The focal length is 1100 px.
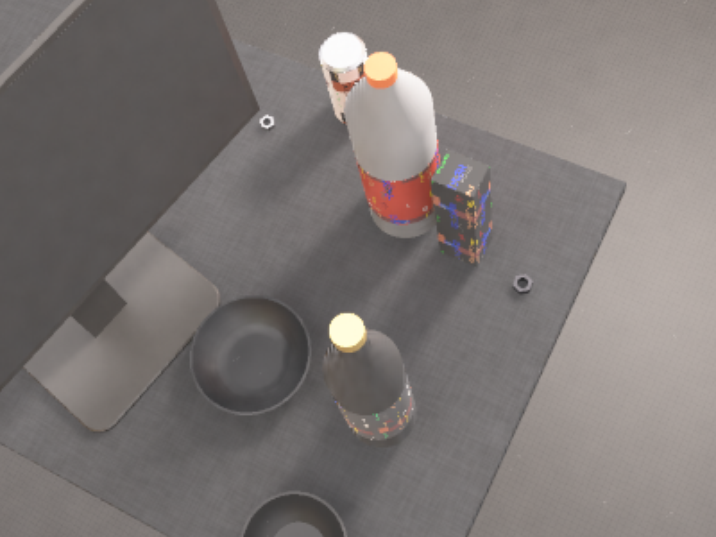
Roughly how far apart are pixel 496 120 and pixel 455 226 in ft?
3.974

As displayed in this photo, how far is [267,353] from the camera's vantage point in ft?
4.117

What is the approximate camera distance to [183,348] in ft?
4.157

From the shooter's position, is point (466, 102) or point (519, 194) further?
point (466, 102)

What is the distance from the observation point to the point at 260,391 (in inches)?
48.82

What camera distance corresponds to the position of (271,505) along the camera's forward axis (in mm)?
1170

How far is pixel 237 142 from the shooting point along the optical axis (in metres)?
1.362

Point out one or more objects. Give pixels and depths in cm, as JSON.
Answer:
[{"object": "bottle", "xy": [369, 382], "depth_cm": 101.0}, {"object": "bowl", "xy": [249, 355], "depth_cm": 125.7}, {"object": "monitor", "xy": [8, 246], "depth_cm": 101.4}]

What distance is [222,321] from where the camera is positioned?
4.132 ft

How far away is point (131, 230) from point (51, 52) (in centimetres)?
31.1

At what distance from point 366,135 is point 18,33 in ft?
2.101

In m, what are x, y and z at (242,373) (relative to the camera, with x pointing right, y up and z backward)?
(-0.131, -0.119, -1.250)

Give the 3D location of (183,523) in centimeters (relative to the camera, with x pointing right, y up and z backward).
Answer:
(-19.1, -27.9, -120.1)

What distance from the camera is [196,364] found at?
123.5 centimetres

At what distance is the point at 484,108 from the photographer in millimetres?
2361

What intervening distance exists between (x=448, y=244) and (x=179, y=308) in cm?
32.0
